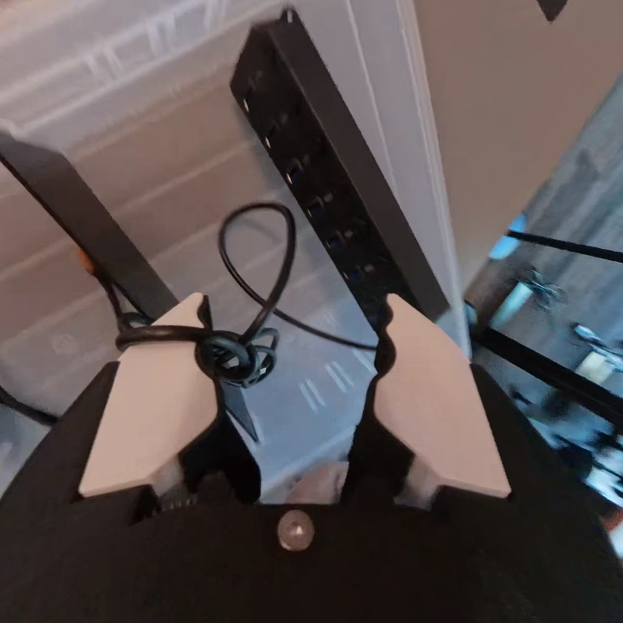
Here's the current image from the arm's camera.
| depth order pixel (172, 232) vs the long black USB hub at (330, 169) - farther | pixel (172, 232) |
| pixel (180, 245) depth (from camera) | 7.9 inches |
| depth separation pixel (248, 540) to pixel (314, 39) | 4.0 inches |
